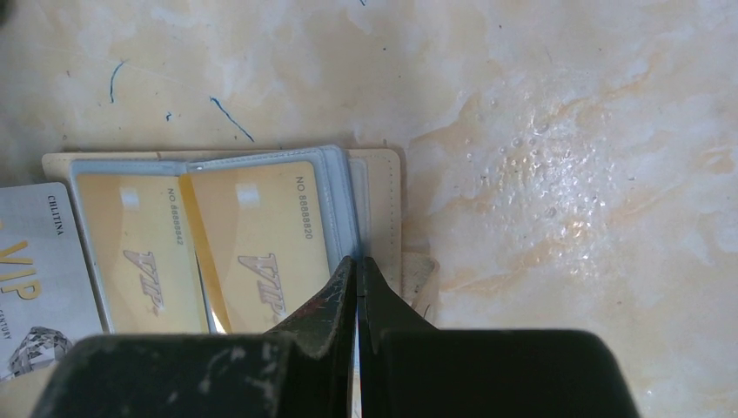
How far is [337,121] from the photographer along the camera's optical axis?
5.61 inches

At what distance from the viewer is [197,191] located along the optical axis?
0.496 feet

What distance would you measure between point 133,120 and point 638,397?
0.781 feet

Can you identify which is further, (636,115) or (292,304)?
(292,304)

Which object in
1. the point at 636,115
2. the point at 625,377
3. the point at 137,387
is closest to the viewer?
the point at 137,387

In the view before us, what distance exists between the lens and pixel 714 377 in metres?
0.140

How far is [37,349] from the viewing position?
0.560ft

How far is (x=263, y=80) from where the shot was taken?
14.4 cm

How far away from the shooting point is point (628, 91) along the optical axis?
0.121m

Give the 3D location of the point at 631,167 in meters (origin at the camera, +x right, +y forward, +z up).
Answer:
(0.089, 0.127, 0.015)

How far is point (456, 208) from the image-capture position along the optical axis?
0.143 m

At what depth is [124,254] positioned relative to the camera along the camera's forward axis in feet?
0.556

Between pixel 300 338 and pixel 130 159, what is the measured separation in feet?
0.441

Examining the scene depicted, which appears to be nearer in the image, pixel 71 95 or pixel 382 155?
pixel 382 155

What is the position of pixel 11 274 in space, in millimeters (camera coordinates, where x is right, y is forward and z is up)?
(-155, 161, -27)

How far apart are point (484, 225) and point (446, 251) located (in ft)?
0.058

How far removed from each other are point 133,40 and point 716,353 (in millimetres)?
255

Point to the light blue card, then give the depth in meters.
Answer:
(35, 269), 0.165 meters
